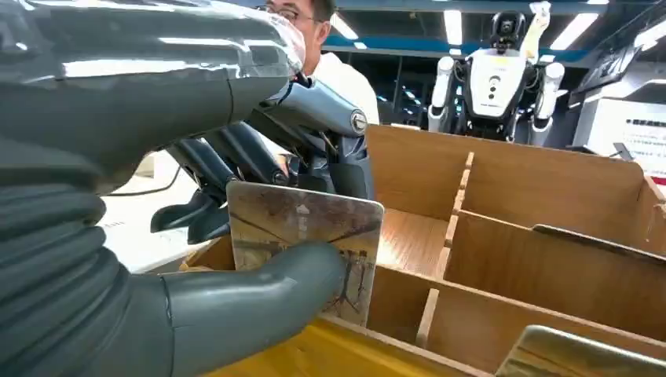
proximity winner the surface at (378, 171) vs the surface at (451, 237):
the surface at (451, 237)
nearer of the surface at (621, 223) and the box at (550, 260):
the box at (550, 260)
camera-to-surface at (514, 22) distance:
1904mm
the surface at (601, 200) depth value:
203mm
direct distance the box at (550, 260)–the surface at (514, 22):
2215mm
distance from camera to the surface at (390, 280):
140mm
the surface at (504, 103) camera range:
1821mm
